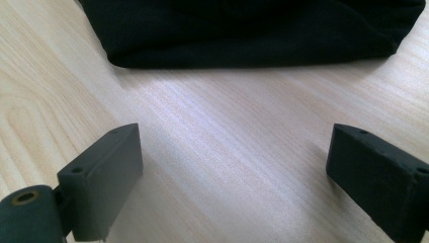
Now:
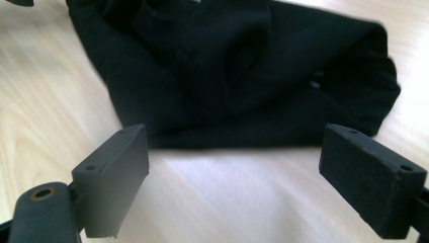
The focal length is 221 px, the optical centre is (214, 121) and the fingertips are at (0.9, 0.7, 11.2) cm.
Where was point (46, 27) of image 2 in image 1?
out of view
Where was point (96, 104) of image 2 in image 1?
[70, 25]
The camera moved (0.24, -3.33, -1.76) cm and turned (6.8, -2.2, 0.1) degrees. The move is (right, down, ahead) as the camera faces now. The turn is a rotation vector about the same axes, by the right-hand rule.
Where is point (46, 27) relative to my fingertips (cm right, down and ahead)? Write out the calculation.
Match in image 1: out of view, so can't triangulate
Depth ≈ 24.1 cm
Right of the camera ≈ -18.6 cm
Down from the camera ≈ -10.3 cm
Offset = (right, down, depth) - fingertips = (-18.6, -10.3, 24.1) - (0.9, 0.7, 11.2) = (-19.5, -11.0, 12.9) cm
Would closing now pinch that exact spot? no
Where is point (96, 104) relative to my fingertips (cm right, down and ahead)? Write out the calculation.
Match in image 1: (70, 25)
Lens distortion: small
Without the rotation = (70, 25) rotated by (-6.8, 2.2, -0.1) degrees = (87, 57)
Shift in y = 57 - 104 = -47 px
Pixels from centre = 57 - 121 = -64 px
Depth = (focal length × move down - pixels from centre × move ahead) / shift = (221 × (-3.33) - (-64) × (-1.76)) / (-47) = (-735.93 - 112.64) / (-47) = -848.57 / (-47) = 18.1 cm
Right of the camera = (x - centre x) × depth / focal length = (96 - 214) × 18.1 / 221 = -9.7 cm
Down from the camera = (y - centre y) × depth / focal length = (104 - 121) × 18.1 / 221 = -1.4 cm
Offset = (right, down, depth) - fingertips = (-9.7, -1.4, 18.1) - (0.9, 0.7, 11.2) = (-10.6, -2.1, 6.9) cm
Would closing now pinch that exact spot? no
